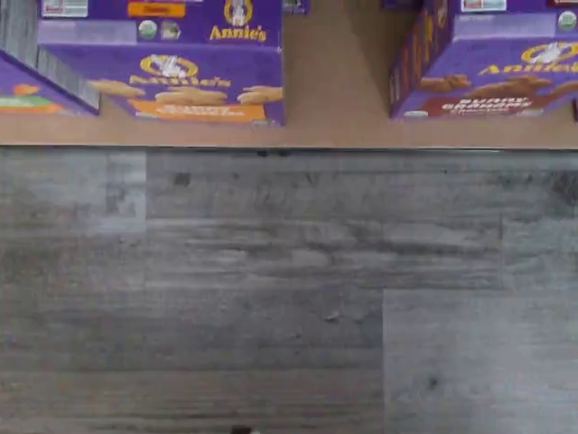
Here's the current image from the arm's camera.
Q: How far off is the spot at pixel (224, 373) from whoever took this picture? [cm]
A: 57
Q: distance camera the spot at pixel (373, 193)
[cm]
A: 58
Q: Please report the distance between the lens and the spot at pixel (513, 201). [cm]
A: 58
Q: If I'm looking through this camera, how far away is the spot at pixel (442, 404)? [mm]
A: 567
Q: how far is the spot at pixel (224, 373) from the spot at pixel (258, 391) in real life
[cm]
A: 4
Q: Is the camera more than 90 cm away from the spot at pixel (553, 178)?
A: No.
